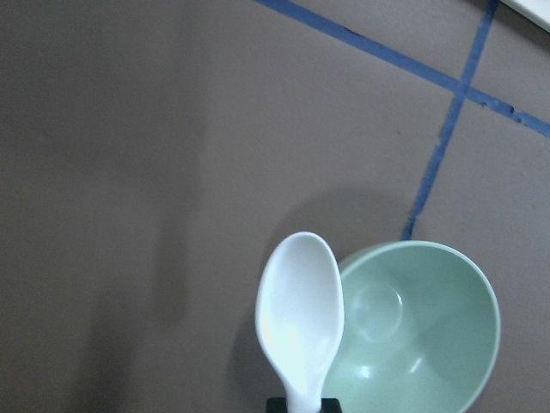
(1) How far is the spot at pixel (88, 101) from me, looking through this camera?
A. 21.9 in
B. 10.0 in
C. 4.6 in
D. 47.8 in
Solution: B
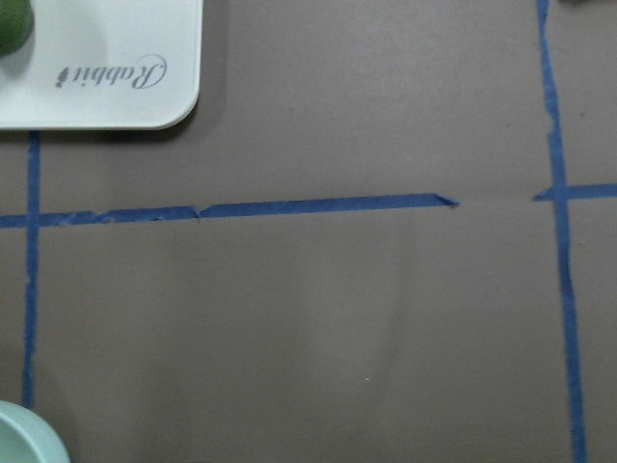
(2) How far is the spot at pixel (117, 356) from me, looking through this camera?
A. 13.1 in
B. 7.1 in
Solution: A
